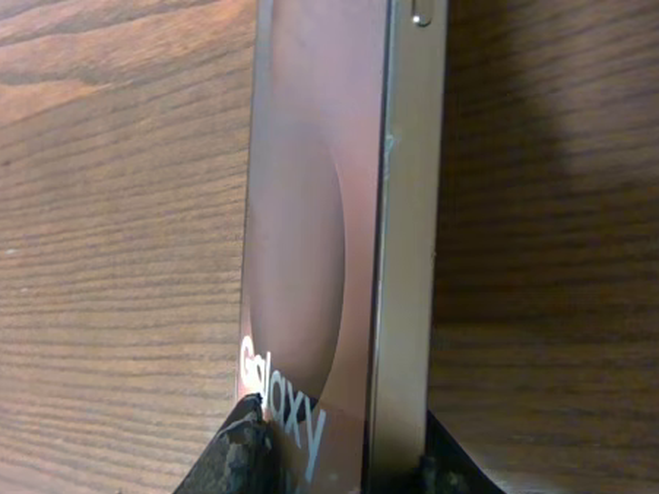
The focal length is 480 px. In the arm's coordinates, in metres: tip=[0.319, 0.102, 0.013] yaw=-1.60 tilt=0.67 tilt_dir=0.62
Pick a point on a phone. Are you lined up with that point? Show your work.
Phone: pixel (347, 100)
Where the gripper would land if lowered straight down: (314, 434)
Gap right in the image ≈ 0.016 m
Gap up in the image ≈ 0.057 m
Image right, in the arm's axes = (cos(yaw), sin(yaw)) = (cos(-1.60), sin(-1.60)) = (-0.029, -1.000)
Image up, in the arm's axes = (-sin(yaw), cos(yaw)) = (1.000, -0.029)
Move = gap right × image right + gap up × image up = 0.016 × (-0.029, -1.000) + 0.057 × (1.000, -0.029) = (0.057, -0.018) m
Goal = tip + move = (0.319, 0.102) + (0.057, -0.018) = (0.376, 0.084) m
Length of the move = √(0.057² + (-0.018)²) = 0.060 m
Lined up (within 0.02 m)? 0.060 ≥ 0.02, so no
